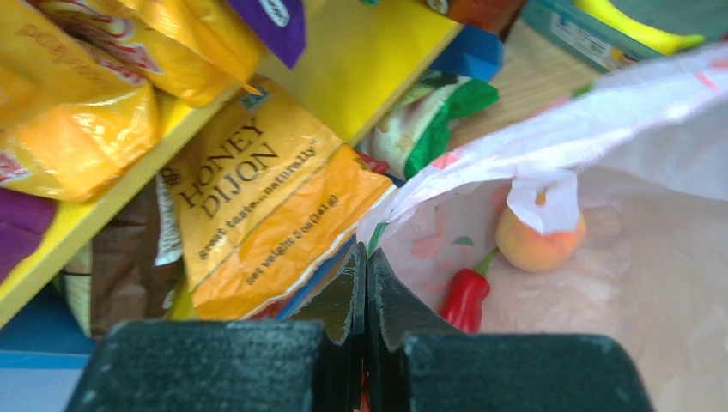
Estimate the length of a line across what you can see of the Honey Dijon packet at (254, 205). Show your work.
True size ≈ 15.6 cm
Edges: (187, 276), (328, 129)
Size in pixels = √((328 − 187)² + (276 − 129)²) = 204 px
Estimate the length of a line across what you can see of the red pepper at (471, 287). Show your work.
True size ≈ 4.0 cm
Edges: (450, 281), (488, 292)
Size in pixels = √((488 − 450)² + (292 − 281)²) = 40 px
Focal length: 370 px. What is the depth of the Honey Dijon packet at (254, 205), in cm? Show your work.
Depth = focal length × true size ÷ size in pixels = 370 × 15.6 ÷ 204 = 28.3 cm
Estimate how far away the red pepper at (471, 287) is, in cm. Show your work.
Depth = focal length × true size ÷ size in pixels = 370 × 4.0 ÷ 40 = 37.0 cm
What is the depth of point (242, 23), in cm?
19.9
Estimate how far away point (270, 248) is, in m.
0.274
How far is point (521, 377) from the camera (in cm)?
3.1
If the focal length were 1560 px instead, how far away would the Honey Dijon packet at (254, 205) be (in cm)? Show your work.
Depth = focal length × true size ÷ size in pixels = 1560 × 15.6 ÷ 204 = 119.3 cm
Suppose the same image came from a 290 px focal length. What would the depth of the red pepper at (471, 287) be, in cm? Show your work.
Depth = focal length × true size ÷ size in pixels = 290 × 4.0 ÷ 40 = 29.0 cm
